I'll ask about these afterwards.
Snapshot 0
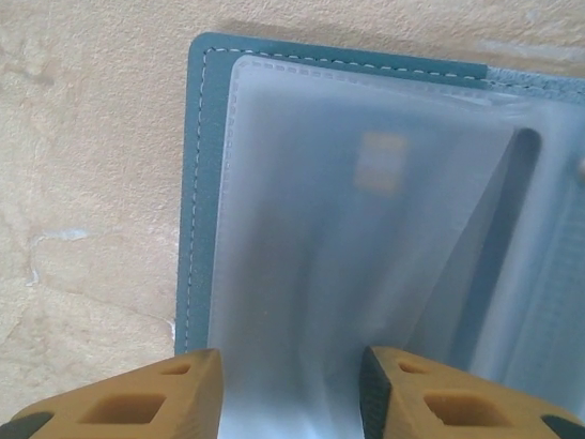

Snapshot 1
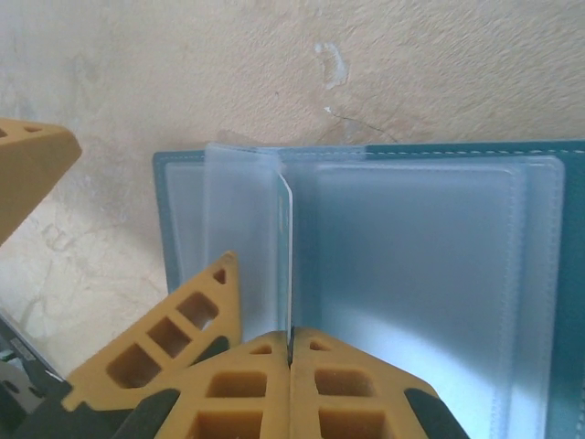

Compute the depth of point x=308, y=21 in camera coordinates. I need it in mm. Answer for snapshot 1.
Approximately 111 millimeters.

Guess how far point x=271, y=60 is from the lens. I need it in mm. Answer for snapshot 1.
Approximately 121 millimeters.

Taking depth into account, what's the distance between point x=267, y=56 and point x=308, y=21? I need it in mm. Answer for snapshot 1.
Approximately 18 millimeters.

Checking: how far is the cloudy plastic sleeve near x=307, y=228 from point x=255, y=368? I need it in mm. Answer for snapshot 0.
Approximately 38 millimeters.

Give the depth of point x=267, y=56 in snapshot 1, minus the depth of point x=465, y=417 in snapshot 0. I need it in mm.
48 millimeters.

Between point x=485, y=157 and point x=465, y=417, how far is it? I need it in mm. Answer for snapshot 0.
Approximately 47 millimeters.

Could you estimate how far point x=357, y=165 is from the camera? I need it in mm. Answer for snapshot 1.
Approximately 109 millimeters.

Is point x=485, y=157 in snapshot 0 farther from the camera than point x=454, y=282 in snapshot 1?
No.

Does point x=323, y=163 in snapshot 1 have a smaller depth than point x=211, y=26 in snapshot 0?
No.

